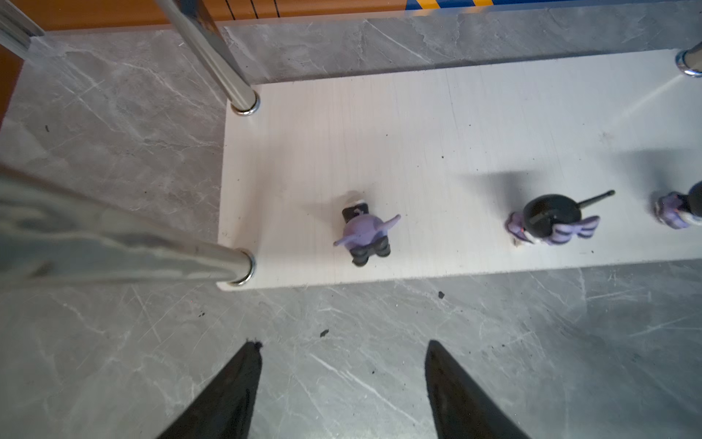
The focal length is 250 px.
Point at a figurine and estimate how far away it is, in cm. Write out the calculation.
Pixel: (364, 240)
Opposite edges: (356, 265), (371, 215)
Span in pixels = sqrt((371 - 356)**2 + (265 - 215)**2) = 52 px
True span ~ 3.8 cm
Depth = focal length * true span / span in pixels = 250 * 3.8 / 52 = 18.3 cm
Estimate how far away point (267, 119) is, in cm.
25.3
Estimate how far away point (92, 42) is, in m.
0.373
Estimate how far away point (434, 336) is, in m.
0.258
